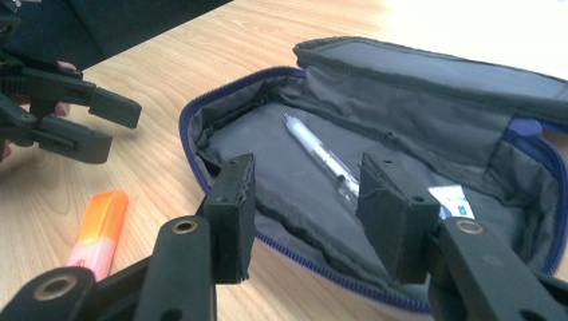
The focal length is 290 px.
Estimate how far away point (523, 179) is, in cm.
15.3
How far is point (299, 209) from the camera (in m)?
0.177
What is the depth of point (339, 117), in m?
0.224
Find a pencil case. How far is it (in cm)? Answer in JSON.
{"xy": [450, 114], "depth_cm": 18.1}
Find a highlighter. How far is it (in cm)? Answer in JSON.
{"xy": [101, 224], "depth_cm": 18.8}
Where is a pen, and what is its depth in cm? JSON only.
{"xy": [322, 154], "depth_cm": 19.9}
